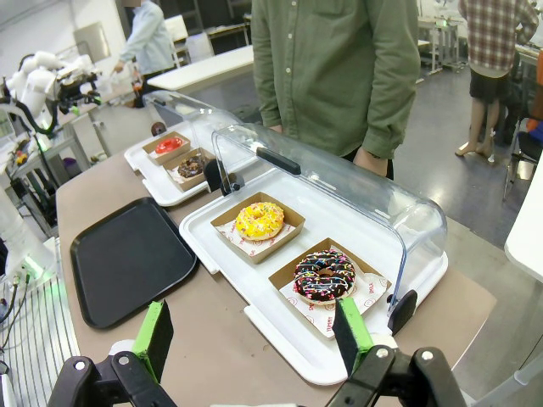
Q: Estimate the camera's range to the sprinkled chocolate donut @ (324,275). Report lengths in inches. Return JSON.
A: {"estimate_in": 17.3}
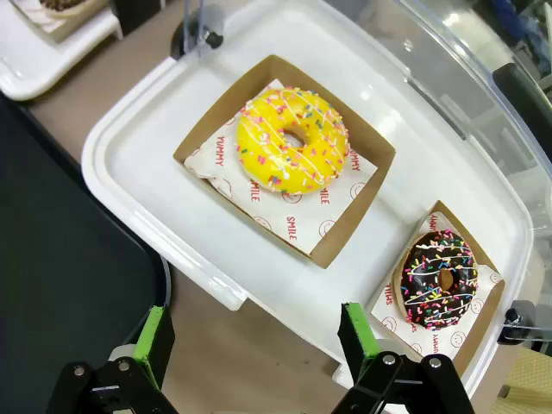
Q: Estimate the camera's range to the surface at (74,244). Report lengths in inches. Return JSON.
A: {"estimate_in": 8.6}
